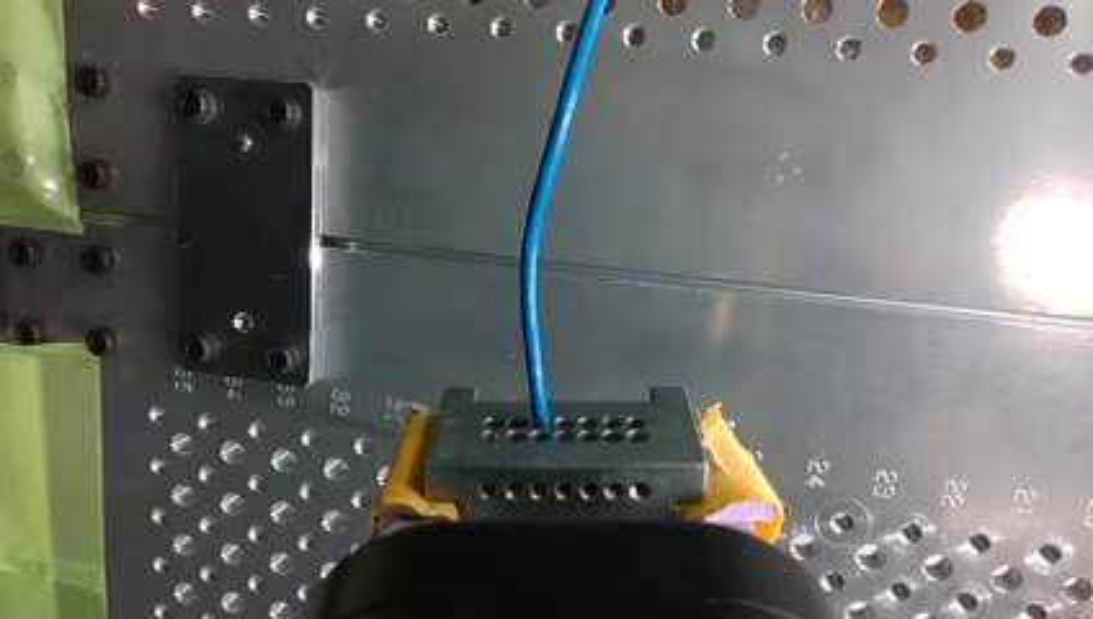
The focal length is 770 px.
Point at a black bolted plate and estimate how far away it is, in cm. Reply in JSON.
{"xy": [243, 225], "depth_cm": 25.9}
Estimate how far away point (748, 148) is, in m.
0.228
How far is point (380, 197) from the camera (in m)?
0.252
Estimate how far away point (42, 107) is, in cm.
26.6
